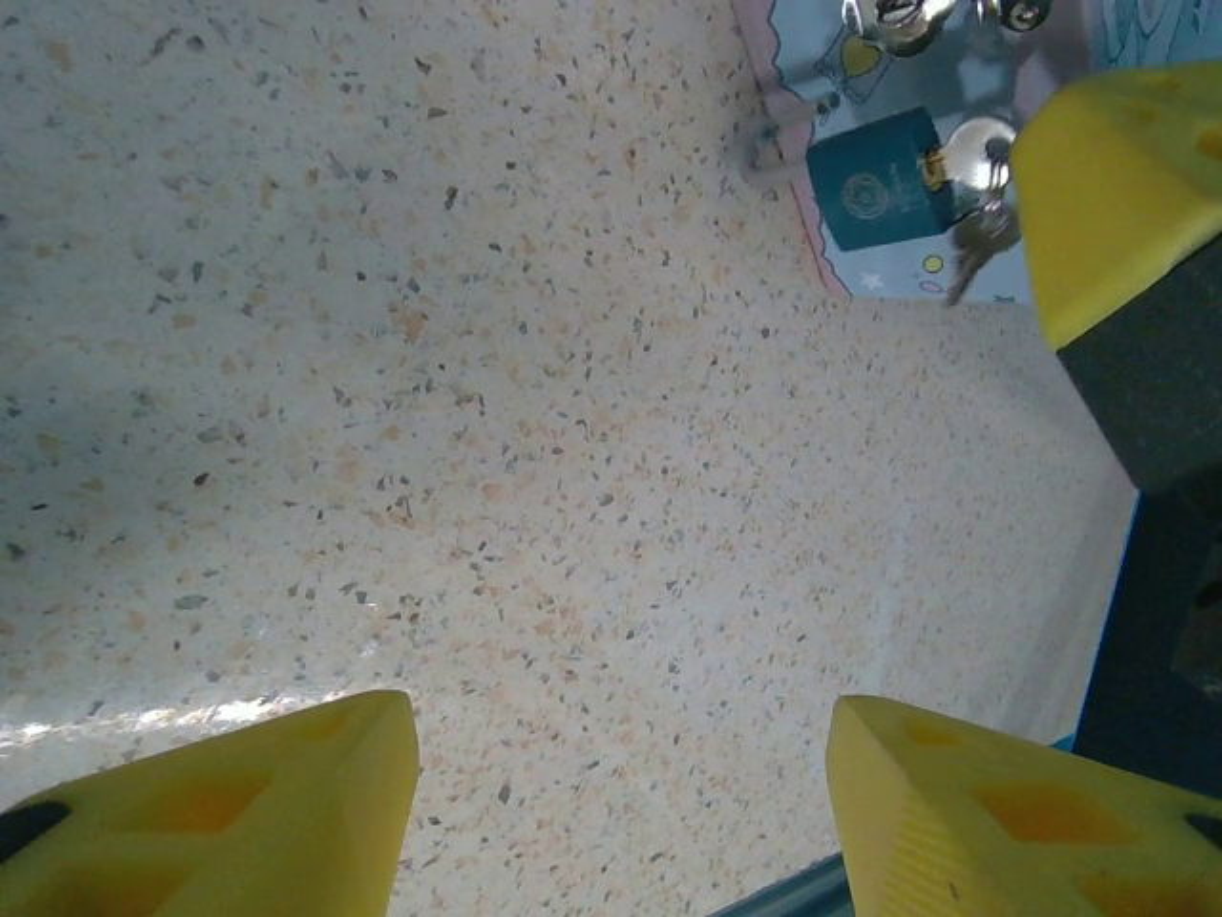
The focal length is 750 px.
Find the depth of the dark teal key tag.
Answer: 15.5 cm
